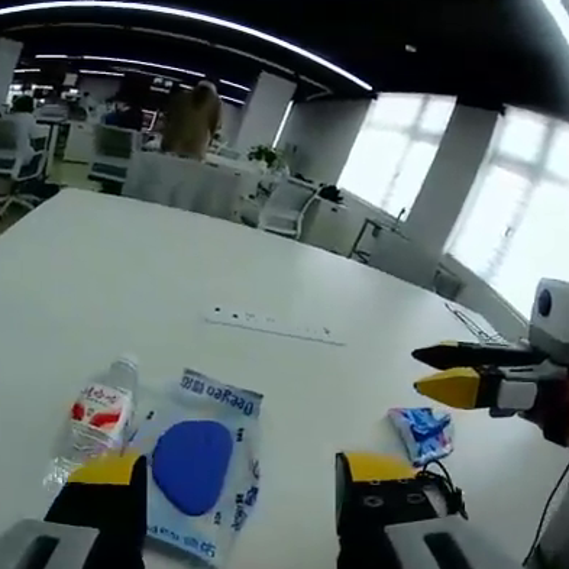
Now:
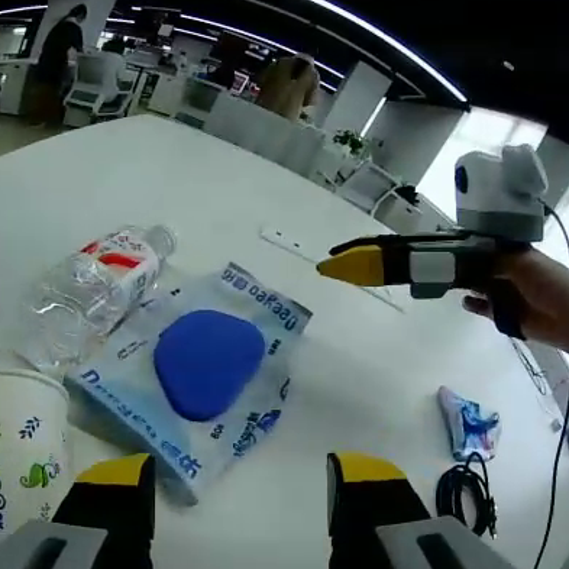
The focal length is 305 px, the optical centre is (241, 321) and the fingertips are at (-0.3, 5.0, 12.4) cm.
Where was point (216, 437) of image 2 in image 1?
[218, 523]
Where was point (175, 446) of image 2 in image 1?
[193, 538]
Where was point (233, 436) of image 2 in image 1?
[230, 518]
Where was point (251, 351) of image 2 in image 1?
[222, 445]
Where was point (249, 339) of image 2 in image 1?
[218, 436]
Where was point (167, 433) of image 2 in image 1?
[185, 532]
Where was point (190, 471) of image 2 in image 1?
[209, 553]
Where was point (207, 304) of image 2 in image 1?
[178, 417]
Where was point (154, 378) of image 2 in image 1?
[160, 494]
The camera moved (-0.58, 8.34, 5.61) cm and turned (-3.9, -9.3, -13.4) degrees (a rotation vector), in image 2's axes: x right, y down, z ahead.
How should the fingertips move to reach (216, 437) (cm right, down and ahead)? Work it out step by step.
In image 1: (218, 523)
Lens distortion: too large to triangulate
Depth by eye: about 18.9 cm
Right of the camera: about -1.7 cm
Down from the camera: about 7.6 cm
Offset = (right, down, depth) - fingertips = (-1.7, 7.6, 18.9) - (-0.3, 5.0, 12.4) = (-1.4, 2.6, 6.5) cm
Would the fingertips close on that exact spot? no
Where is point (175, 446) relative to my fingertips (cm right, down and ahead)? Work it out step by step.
In image 1: (193, 538)
Lens distortion: too large to triangulate
Depth by eye: about 17.1 cm
Right of the camera: about -4.0 cm
Down from the camera: about 7.6 cm
Offset = (right, down, depth) - fingertips = (-4.0, 7.6, 17.1) - (-0.3, 5.0, 12.4) = (-3.7, 2.6, 4.7) cm
Would the fingertips close on that exact spot? no
